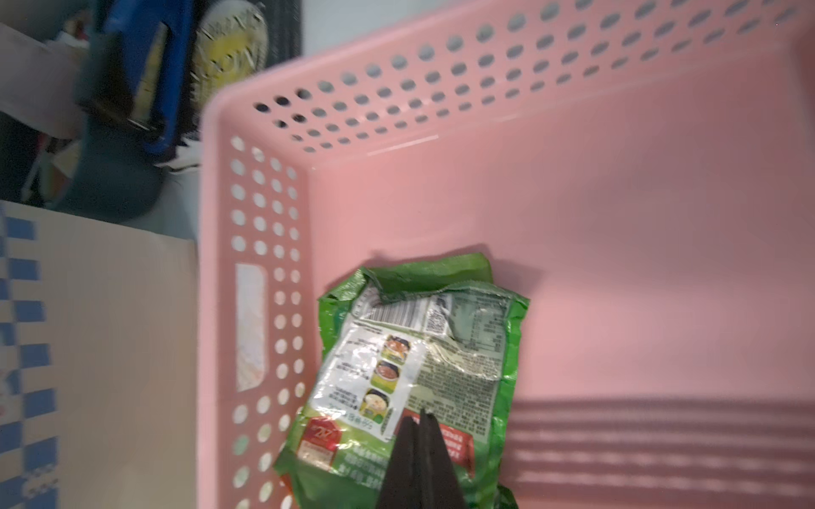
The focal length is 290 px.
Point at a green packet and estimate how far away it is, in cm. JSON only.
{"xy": [420, 325], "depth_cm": 18.1}
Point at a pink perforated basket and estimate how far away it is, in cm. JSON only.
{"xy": [590, 140], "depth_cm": 18.2}
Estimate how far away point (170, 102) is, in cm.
25.8
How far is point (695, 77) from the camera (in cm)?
16.9
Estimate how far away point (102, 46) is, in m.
0.220
